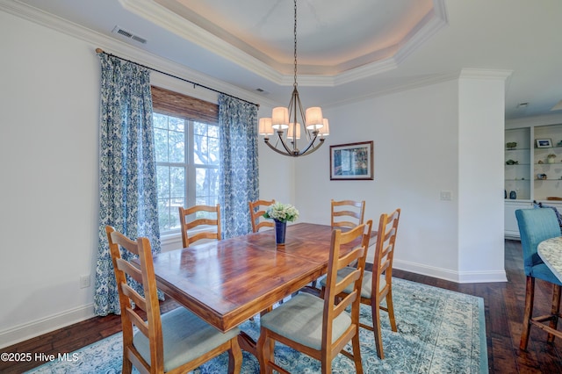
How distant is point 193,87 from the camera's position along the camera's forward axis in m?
3.19

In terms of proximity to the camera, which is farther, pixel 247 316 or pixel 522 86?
pixel 522 86

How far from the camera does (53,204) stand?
219 cm

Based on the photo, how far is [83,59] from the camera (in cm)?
234

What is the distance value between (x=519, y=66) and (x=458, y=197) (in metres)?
1.71

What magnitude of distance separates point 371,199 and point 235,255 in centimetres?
280

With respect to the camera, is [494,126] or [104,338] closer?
[104,338]

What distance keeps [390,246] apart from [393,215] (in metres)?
0.25

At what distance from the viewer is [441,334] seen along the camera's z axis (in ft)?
6.89

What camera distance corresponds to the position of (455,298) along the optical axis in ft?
9.00

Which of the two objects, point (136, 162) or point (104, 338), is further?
point (136, 162)

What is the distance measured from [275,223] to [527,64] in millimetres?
3590

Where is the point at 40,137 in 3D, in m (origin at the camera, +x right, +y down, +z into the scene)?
(-2.08, -0.43, 2.13)

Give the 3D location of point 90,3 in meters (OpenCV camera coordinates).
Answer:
(-1.53, -1.48, 1.98)

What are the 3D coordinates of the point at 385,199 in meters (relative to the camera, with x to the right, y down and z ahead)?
(1.62, 0.20, 3.84)

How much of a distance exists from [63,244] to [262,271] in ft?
6.57

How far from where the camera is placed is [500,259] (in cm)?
324

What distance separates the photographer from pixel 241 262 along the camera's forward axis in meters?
1.68

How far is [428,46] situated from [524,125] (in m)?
4.60

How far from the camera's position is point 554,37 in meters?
2.41

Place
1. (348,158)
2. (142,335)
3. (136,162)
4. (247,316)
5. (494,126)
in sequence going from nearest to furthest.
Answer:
(247,316) < (142,335) < (136,162) < (494,126) < (348,158)

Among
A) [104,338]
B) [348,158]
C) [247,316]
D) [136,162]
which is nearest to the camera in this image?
[247,316]

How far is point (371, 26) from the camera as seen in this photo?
108 inches
